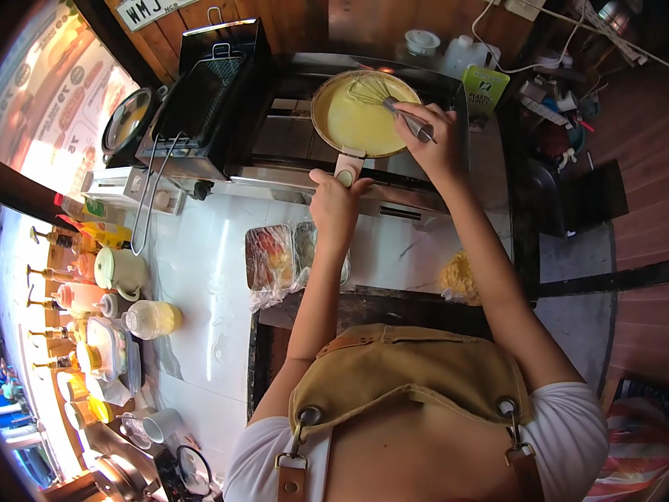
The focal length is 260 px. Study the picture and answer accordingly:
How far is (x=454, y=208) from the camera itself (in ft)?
1.063

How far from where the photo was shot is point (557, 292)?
0.944m

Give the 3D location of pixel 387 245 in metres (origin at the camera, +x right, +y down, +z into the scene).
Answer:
(0.115, -0.012, 0.553)

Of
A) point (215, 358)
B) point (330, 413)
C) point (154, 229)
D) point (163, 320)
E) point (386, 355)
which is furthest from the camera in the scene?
point (154, 229)

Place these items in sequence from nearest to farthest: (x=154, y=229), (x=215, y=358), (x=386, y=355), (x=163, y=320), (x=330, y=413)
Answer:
(x=330, y=413)
(x=386, y=355)
(x=163, y=320)
(x=215, y=358)
(x=154, y=229)

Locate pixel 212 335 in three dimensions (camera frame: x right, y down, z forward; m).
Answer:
(-0.298, 0.205, 0.554)

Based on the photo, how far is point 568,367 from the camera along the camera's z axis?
0.558 feet

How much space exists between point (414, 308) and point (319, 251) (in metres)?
0.285

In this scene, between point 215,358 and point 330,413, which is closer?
point 330,413

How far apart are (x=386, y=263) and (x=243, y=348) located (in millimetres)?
378

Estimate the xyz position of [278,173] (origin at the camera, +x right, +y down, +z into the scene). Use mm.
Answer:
(-99, -134, 429)

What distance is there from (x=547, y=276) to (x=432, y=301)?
932 mm

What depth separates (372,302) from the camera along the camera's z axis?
538 millimetres

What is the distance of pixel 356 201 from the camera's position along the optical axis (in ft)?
1.220

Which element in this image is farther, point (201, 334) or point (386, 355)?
point (201, 334)

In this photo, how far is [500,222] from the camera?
21.51 inches

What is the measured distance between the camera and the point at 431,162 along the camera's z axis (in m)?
0.302

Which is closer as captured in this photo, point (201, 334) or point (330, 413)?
point (330, 413)

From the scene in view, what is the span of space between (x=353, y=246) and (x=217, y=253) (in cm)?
33.4

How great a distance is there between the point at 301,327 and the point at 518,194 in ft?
1.990

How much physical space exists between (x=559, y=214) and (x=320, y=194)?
127.8 cm

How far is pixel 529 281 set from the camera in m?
0.507

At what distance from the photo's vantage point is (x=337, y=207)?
352mm
